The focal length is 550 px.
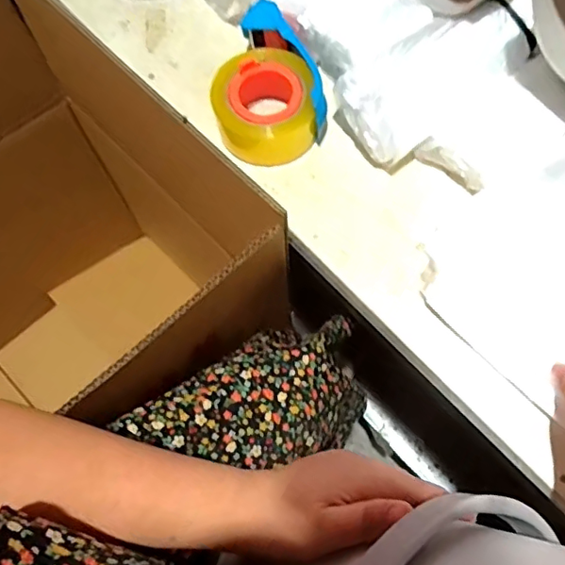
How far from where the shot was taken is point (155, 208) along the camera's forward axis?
46.55 inches

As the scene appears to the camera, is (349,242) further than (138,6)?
No

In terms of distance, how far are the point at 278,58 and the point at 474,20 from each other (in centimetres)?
20.4

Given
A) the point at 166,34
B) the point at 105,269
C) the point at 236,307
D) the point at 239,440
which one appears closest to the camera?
the point at 239,440

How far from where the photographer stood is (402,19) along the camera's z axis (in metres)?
0.607

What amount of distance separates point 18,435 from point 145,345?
0.142 m

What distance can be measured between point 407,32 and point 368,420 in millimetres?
598

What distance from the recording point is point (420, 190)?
573 mm

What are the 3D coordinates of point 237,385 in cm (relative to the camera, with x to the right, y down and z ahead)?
(-3.9, 9.5, 50.1)

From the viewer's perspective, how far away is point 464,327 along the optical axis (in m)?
0.512

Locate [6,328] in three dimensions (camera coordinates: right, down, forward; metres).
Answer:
(-0.537, 0.098, 1.136)

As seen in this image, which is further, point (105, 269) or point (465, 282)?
point (105, 269)

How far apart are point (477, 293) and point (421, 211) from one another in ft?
0.340

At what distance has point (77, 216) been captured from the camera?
1079mm

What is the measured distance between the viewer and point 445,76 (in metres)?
0.569

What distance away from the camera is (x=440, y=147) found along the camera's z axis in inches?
22.31

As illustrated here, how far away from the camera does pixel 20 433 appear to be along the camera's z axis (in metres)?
0.335

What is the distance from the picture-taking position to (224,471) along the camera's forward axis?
0.336m

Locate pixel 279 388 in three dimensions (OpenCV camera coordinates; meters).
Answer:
(-0.001, 0.100, 0.509)

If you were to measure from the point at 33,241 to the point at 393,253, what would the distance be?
744 millimetres

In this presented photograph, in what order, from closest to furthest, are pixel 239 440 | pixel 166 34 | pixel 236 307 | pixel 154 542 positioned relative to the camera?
pixel 154 542
pixel 239 440
pixel 236 307
pixel 166 34

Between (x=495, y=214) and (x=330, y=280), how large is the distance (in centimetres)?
17.4

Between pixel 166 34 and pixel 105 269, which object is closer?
pixel 166 34
